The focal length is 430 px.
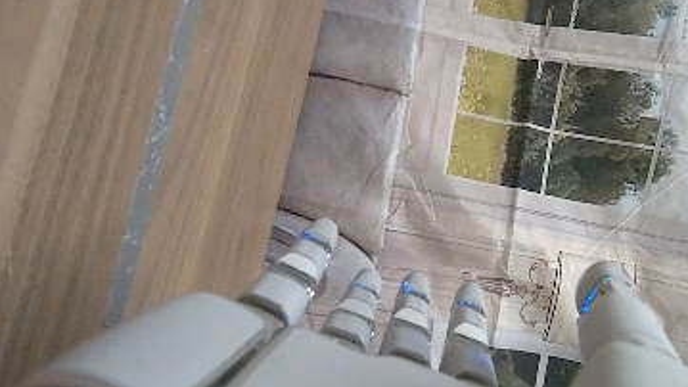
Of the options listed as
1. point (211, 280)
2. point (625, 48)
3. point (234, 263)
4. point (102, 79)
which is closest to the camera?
point (102, 79)

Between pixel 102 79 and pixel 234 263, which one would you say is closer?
pixel 102 79

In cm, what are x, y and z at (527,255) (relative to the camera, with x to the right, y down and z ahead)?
(23.0, 7.1, 49.7)

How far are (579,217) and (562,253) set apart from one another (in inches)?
1.95

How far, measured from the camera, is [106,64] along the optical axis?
225 mm

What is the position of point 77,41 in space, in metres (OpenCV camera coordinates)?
(-0.103, -0.054, 0.208)

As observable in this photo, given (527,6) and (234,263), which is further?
(527,6)

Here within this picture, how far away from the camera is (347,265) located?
1.737 feet

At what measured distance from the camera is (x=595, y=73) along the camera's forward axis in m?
0.501

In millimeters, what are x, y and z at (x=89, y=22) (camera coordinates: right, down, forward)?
(-100, -62, 212)

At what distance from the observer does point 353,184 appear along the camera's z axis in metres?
0.541

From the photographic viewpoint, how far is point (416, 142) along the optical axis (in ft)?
1.758

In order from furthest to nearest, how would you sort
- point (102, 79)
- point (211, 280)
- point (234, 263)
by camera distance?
point (234, 263) > point (211, 280) > point (102, 79)

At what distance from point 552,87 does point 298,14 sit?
309 mm

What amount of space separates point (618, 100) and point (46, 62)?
0.539 meters

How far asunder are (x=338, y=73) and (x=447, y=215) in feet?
0.689

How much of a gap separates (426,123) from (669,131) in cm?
30.0

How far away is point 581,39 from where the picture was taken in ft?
1.672

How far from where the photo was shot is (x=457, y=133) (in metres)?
0.532

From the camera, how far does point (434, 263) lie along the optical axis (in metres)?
0.525

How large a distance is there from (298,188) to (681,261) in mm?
490

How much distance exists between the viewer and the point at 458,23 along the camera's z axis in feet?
1.803
